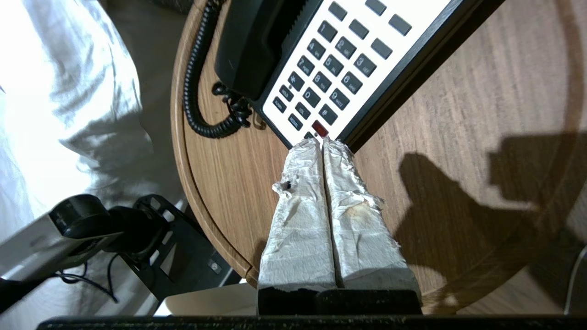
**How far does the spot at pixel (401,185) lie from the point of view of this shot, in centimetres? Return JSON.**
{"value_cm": 24.1}

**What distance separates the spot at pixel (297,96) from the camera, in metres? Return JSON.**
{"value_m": 0.248}

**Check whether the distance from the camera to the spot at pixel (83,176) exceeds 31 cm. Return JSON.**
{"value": true}

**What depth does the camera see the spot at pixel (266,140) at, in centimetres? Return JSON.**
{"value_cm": 31.7}

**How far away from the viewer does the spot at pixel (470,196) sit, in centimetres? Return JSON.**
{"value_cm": 21.4}

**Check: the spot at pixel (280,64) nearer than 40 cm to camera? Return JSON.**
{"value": true}

